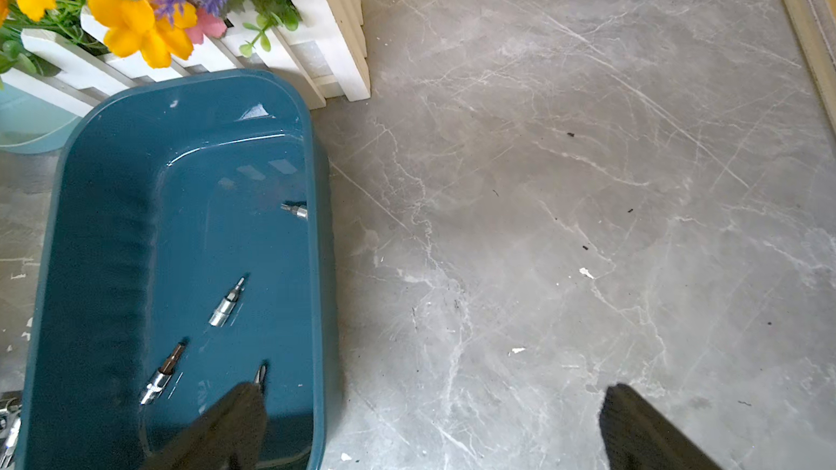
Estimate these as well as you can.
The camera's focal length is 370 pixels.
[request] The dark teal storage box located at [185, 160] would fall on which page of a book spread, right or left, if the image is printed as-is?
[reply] left
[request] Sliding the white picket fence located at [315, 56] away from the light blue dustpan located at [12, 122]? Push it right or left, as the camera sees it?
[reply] right
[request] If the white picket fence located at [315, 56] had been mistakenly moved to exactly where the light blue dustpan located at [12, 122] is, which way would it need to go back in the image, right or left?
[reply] right
